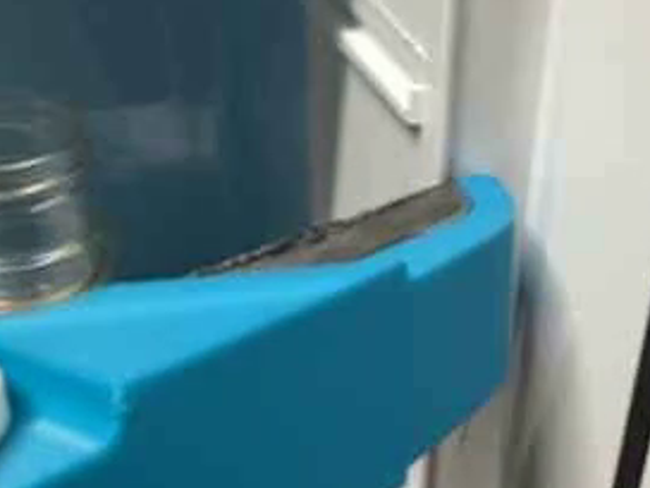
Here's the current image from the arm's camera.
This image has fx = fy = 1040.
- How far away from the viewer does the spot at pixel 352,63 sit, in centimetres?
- 21.5 cm
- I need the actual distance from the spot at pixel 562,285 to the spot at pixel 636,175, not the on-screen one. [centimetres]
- 2.6 cm
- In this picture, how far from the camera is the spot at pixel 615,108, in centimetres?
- 15.4 cm
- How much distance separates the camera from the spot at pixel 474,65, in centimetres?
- 16.7 cm
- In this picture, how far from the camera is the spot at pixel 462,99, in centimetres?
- 17.0 cm
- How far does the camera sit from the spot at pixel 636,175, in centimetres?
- 15.3 cm
